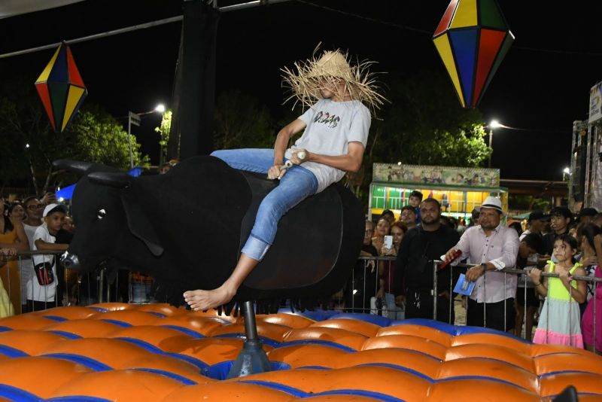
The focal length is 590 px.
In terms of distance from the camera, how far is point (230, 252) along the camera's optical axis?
261 centimetres

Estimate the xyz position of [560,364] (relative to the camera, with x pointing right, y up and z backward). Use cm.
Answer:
(148, -94, -335)

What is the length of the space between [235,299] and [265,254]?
27cm

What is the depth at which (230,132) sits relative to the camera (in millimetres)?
30578

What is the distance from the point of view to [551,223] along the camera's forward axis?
674 centimetres

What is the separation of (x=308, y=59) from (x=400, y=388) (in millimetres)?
1697

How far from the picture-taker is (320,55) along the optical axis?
3090 millimetres

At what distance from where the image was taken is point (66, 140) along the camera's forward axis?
99.1 ft

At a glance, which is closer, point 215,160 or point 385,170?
point 215,160

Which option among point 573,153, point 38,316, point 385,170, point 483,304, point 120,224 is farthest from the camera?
point 385,170

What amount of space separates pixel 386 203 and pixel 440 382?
61.3 feet

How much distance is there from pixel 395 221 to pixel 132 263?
515 centimetres

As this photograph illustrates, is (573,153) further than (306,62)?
Yes

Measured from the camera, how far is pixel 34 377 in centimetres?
275

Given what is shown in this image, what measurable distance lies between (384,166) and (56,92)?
605 inches

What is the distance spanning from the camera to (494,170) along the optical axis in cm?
2219

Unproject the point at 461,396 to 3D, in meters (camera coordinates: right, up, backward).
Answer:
(0.69, -0.84, -2.52)

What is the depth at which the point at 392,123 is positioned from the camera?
94.0ft

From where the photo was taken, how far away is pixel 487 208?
17.3ft

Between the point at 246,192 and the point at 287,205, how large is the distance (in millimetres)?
209

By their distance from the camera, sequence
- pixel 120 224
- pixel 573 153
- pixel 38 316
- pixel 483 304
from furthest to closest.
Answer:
pixel 573 153, pixel 483 304, pixel 38 316, pixel 120 224

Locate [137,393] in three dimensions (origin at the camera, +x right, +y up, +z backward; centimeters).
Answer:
(-70, -82, -251)

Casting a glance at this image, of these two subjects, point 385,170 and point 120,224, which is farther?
point 385,170
